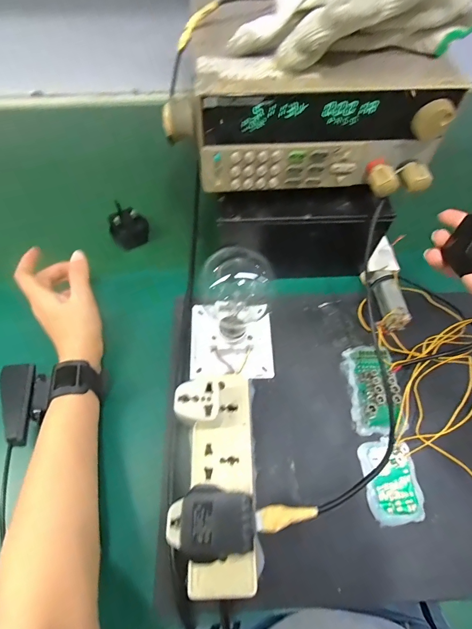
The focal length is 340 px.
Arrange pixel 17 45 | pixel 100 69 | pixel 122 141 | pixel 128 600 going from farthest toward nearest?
pixel 100 69 → pixel 17 45 → pixel 122 141 → pixel 128 600

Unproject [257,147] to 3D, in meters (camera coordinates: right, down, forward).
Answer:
(0.018, -0.143, 0.289)

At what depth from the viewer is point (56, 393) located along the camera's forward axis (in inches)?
11.48

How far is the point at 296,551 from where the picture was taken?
11.45 inches

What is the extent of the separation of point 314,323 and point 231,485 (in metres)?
0.198

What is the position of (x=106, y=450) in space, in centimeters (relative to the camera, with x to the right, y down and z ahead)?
(-12.5, 13.2, 32.7)

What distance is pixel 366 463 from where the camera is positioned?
1.050ft

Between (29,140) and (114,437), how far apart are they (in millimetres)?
680

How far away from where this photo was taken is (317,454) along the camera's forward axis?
325 millimetres

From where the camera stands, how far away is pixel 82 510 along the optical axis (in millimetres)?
248

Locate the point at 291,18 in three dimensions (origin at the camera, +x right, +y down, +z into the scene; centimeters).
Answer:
(4.2, -22.5, 25.7)

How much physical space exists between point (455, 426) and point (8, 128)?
887 mm

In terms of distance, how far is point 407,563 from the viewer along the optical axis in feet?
0.933

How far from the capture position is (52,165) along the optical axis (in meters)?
0.733

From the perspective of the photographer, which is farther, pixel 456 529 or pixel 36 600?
pixel 456 529

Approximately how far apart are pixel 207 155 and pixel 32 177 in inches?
23.81

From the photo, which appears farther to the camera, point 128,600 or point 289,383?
point 289,383

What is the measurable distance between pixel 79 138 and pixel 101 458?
71.2cm

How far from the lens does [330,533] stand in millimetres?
298

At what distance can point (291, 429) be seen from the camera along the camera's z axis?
33.4 cm

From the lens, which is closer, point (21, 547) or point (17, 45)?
point (21, 547)

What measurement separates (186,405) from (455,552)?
0.849 ft

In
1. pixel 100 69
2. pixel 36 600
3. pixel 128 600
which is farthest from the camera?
pixel 100 69
